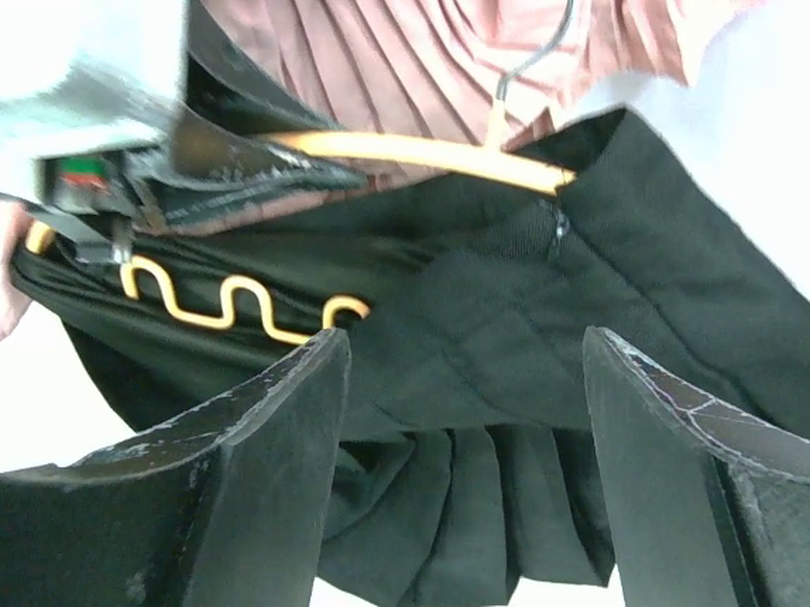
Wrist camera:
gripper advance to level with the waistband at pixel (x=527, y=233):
7 centimetres
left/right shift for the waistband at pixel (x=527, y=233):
right 2 centimetres
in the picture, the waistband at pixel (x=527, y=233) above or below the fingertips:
above
